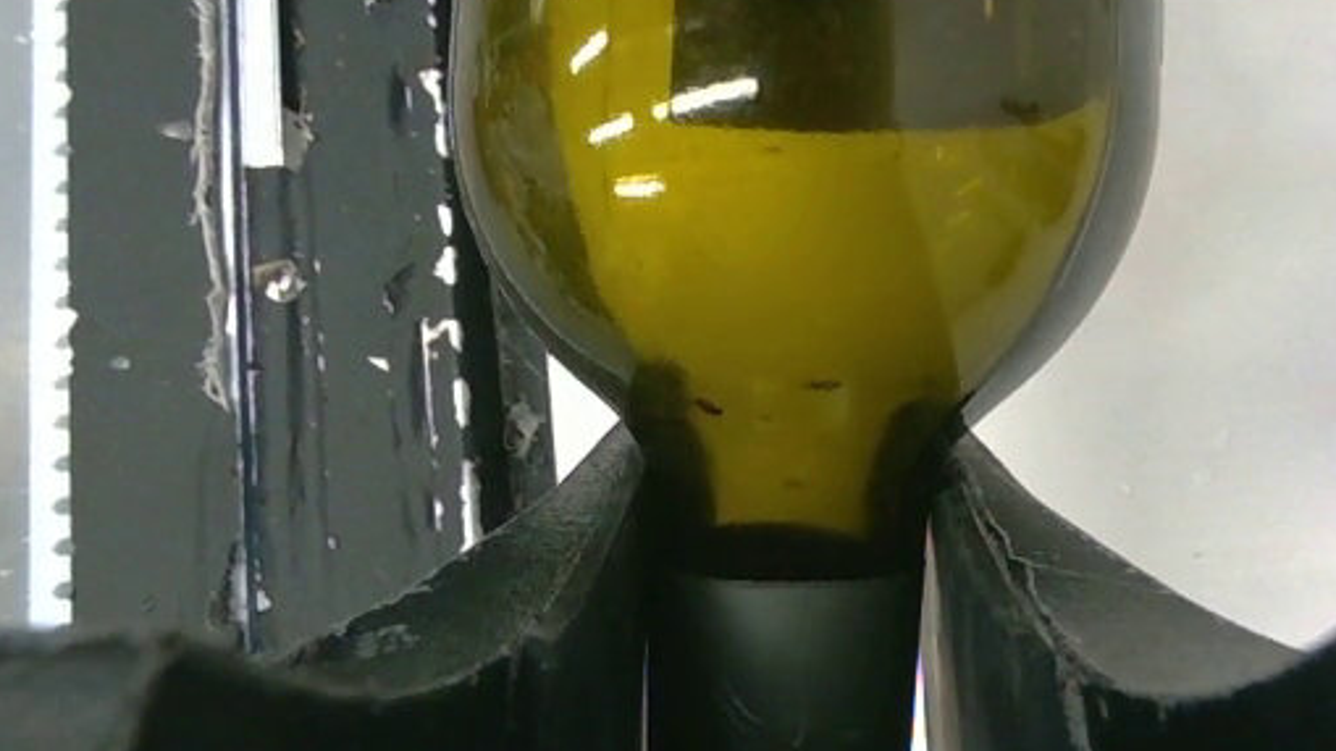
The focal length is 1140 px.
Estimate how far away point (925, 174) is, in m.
0.096
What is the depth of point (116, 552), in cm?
28.5
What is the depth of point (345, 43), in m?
0.298
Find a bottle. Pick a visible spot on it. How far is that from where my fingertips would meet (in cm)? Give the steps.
Where the fingertips would meet: pixel (793, 428), depth ~ 15.0 cm
Bottle: pixel (807, 85), depth ~ 9.3 cm
Forward = object depth - fingertip depth = 9.3 - 15.0 = -5.7 cm
Right of the fingertips ~ 0.2 cm
Down from the fingertips ~ -3.4 cm
Straight-line distance = sqrt(forward**2 + right**2 + down**2) = sqrt((-5.7)**2 + 0.2**2 + (-3.4)**2) = 6.6 cm
